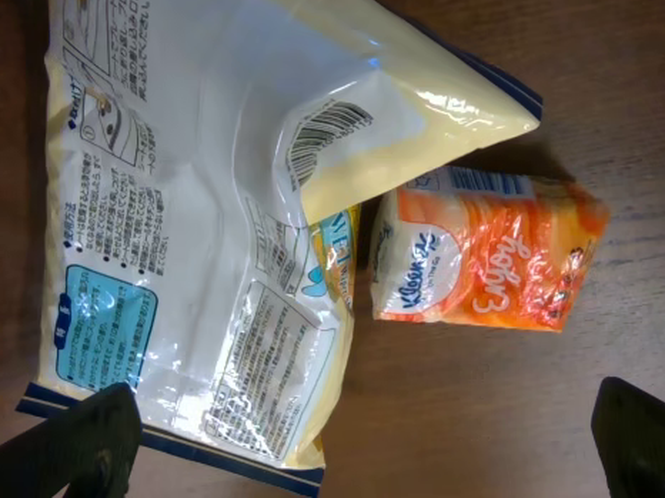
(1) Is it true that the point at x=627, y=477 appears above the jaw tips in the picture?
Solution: nope
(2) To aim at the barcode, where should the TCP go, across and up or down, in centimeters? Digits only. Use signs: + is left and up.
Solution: (0.8, 4.7)
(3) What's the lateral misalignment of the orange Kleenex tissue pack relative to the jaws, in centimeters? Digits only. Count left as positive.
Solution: -3.9
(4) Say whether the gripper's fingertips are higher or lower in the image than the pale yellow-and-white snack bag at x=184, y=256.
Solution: lower
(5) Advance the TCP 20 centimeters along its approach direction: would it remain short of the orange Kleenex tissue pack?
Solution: nope
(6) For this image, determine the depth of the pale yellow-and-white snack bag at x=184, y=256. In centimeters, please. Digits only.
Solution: 15.4
